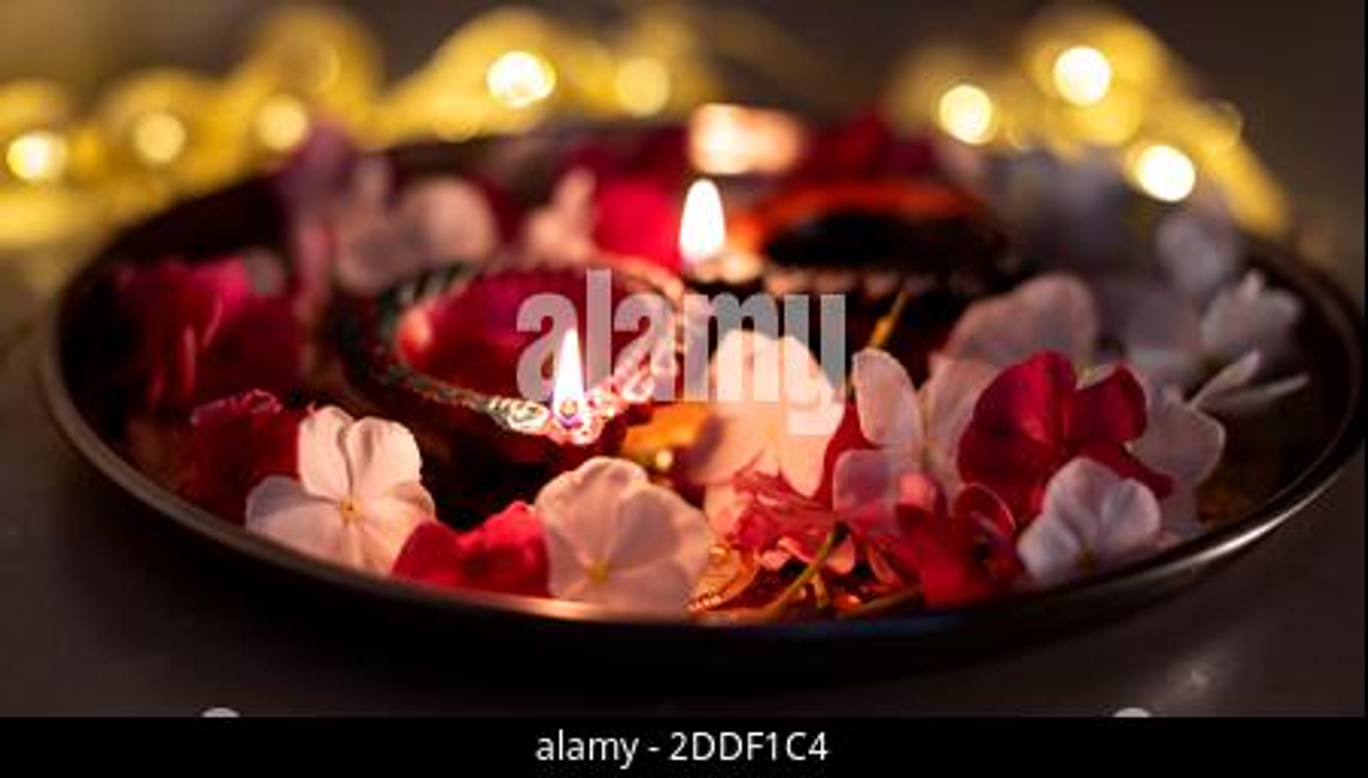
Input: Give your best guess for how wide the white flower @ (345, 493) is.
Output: ~3.3 cm
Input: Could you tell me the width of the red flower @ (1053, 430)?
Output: ~3.4 cm
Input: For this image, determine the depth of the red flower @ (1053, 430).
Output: ~50.9 cm
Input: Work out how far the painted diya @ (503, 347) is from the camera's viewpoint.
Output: ~54.9 cm
